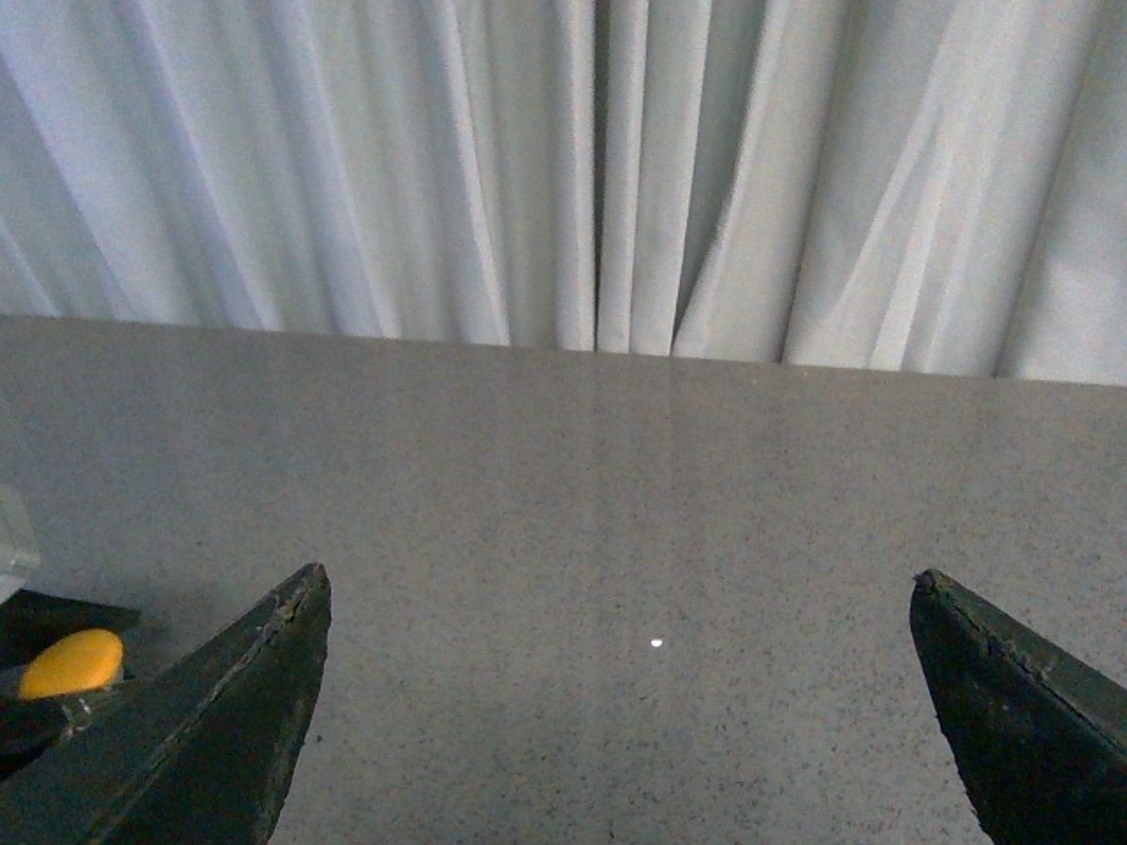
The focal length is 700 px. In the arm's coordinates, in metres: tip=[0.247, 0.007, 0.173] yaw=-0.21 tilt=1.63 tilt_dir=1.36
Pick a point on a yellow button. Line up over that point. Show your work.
Yellow button: at (83, 661)
Going straight down, the gripper lands: below the picture
Error right in the picture ≈ -0.214 m
Error up in the picture ≈ 0.136 m
Picture right, in the arm's axes = (cos(yaw), sin(yaw)) = (cos(-0.21), sin(-0.21)) = (0.978, -0.208)
Picture up, in the arm's axes = (-sin(yaw), cos(yaw)) = (0.208, 0.978)
Move = error right × picture right + error up × picture up = -0.214 × (0.978, -0.208) + 0.136 × (0.208, 0.978) = (-0.181, 0.178) m
Target = tip + move = (0.247, 0.007) + (-0.181, 0.178) = (0.066, 0.185) m
Distance to move = √((-0.181)² + 0.178²) = 0.254 m
Lined up before moving (within 0.02 m)? 0.254 ≥ 0.02, so no
